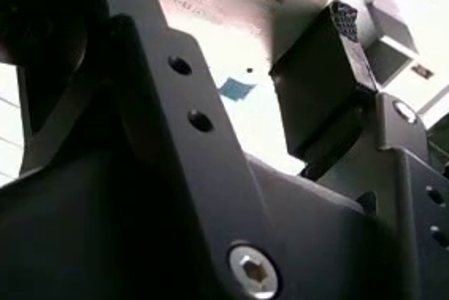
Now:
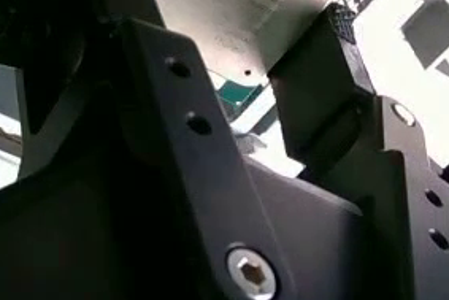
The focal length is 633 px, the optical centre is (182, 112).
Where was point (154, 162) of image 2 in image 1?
on the gripper
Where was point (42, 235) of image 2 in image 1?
on the gripper
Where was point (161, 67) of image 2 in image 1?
on the gripper
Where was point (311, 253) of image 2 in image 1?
on the gripper
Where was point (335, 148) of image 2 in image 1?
on the gripper
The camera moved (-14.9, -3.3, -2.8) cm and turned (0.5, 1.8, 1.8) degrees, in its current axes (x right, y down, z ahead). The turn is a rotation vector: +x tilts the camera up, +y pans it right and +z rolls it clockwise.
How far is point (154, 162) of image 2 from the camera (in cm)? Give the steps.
Same point in image 1: it moves with the camera, so can't triangulate
Depth by eye ≈ 7.8 cm
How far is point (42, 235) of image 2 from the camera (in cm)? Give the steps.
Same point in image 1: it moves with the camera, so can't triangulate
Depth by eye ≈ 7.0 cm
